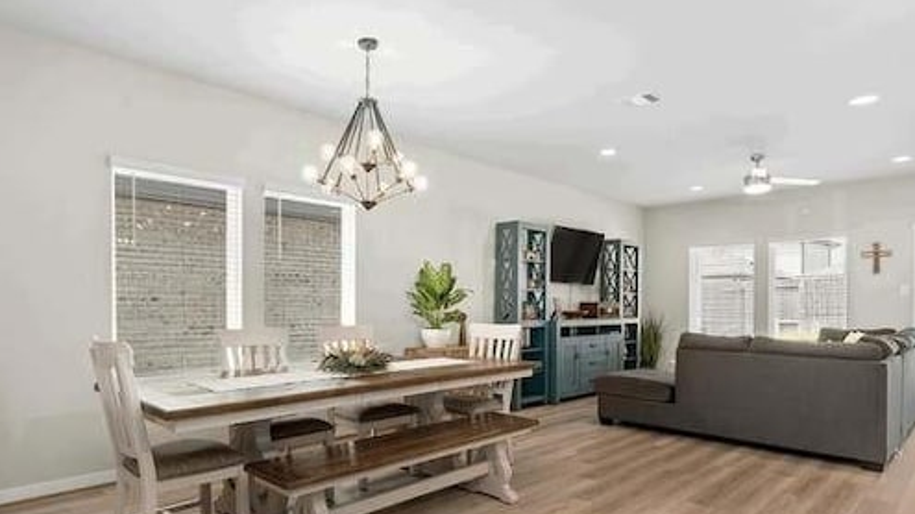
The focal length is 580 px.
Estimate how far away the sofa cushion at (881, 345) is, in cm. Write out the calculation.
Endpoints: (865, 335), (897, 354)
Physical size ≈ 27.6 cm
Size in pixels = √((897 − 865)² + (354 − 335)²) = 37 px
Depth = focal length × physical size ÷ size in pixels = 580 × 27.6 ÷ 37 = 432.6 cm
